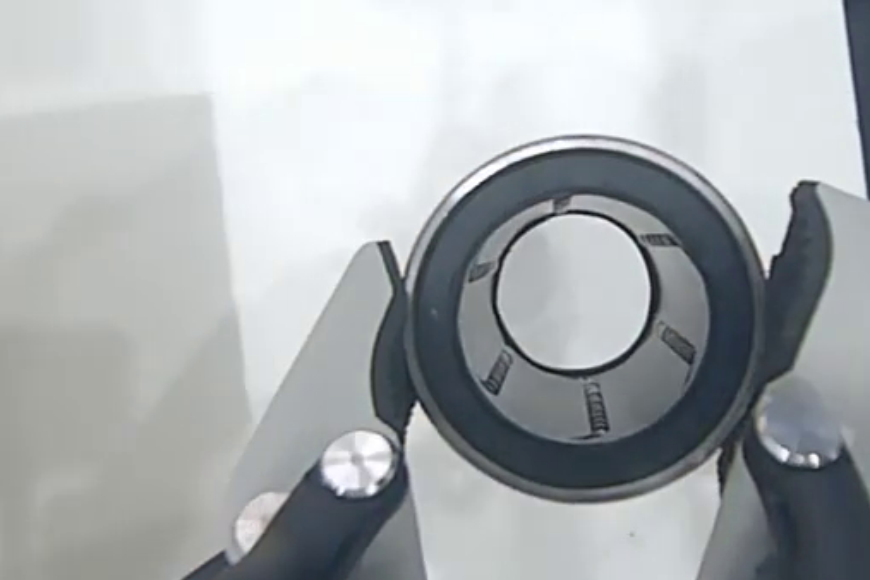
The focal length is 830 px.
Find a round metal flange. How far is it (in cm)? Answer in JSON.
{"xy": [632, 421], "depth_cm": 11.5}
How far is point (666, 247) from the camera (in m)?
0.112
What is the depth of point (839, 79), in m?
0.222
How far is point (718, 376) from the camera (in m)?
0.112
